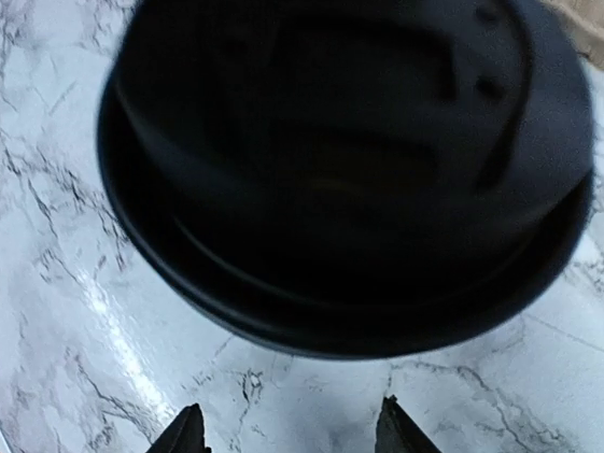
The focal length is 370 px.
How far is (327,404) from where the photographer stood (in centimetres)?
13.6

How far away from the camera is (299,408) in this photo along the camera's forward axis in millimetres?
136

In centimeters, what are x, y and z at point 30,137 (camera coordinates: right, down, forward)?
(-16.8, -5.7, 18.4)

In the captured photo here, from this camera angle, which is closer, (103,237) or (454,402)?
(454,402)

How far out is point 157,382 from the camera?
0.453ft

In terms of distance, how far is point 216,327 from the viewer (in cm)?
14.7

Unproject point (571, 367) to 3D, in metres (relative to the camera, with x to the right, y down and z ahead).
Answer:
(0.131, 0.067, 0.138)

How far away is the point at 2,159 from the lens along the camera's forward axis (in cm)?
17.9

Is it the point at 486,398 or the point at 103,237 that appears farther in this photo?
the point at 103,237

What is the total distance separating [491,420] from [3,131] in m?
0.324

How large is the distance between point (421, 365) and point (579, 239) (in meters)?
0.113

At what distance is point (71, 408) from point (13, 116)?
193 millimetres

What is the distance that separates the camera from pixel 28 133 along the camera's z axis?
18.6 centimetres

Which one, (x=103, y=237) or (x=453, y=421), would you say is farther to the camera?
(x=103, y=237)

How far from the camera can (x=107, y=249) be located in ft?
0.521

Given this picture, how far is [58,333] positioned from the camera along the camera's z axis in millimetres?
144

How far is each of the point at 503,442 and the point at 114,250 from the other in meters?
0.198

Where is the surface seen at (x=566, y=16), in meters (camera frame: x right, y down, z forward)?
(0.175, -0.138, 0.174)

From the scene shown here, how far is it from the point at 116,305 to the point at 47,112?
14.1cm

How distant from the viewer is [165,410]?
0.134 metres

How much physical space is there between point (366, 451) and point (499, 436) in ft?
0.198
